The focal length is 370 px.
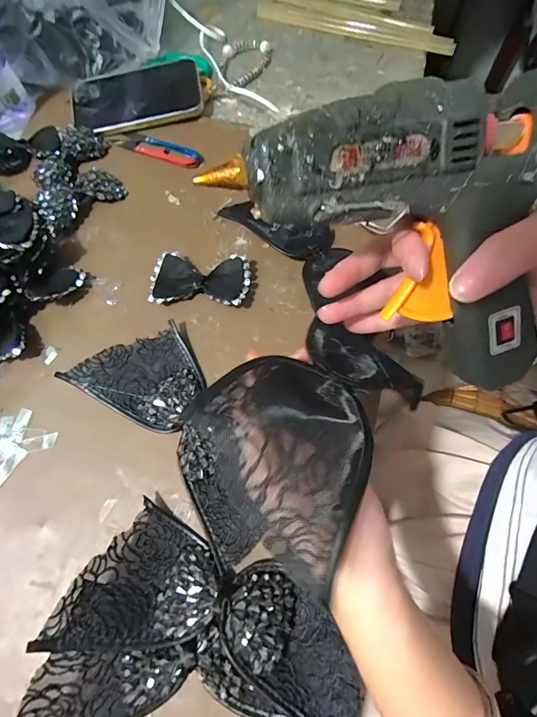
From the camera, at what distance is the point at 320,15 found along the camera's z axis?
0.513m

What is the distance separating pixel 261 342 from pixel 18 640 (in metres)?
0.290

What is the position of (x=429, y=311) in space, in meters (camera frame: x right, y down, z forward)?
(0.091, -0.027, 0.213)

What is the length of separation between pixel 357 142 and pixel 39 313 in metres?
0.342

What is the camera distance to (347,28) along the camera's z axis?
50.8cm

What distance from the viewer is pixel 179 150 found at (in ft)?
1.420

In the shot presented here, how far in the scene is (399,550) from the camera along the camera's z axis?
0.356m

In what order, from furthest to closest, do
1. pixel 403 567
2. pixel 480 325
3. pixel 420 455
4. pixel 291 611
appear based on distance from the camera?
pixel 420 455
pixel 403 567
pixel 291 611
pixel 480 325

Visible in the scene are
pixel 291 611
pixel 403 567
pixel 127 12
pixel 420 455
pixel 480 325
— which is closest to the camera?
pixel 480 325

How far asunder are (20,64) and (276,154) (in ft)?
1.663

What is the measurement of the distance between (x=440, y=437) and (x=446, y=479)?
52mm

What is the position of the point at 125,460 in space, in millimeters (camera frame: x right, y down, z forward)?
(-121, 85, 315)

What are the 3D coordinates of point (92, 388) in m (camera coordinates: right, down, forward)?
(-0.155, 0.027, 0.329)

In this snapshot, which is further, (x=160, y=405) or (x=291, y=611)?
(x=160, y=405)

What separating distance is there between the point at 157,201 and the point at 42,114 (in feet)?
0.717

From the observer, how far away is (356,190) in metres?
0.165

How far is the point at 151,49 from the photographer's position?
47.9cm

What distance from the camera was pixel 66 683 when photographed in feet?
0.787

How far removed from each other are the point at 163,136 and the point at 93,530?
427mm

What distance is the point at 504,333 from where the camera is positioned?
0.688 feet

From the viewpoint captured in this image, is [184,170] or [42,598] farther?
[184,170]

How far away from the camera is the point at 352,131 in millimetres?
154

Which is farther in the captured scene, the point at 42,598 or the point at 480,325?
the point at 42,598
